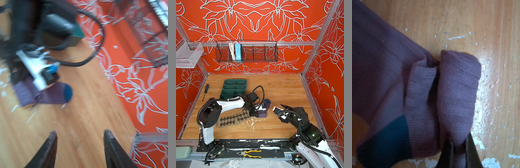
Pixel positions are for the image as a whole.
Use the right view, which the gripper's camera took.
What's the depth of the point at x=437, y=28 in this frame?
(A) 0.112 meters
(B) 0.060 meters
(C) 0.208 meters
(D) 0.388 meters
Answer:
A
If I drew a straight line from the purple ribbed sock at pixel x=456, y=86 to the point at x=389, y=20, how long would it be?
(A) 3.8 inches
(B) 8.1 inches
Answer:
A
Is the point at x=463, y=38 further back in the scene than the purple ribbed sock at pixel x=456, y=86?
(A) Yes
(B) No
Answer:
A
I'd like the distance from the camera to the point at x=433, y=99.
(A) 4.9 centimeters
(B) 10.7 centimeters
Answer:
B
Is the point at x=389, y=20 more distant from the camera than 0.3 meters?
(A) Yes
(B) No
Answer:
B
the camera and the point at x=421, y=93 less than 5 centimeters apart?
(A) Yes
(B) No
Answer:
B
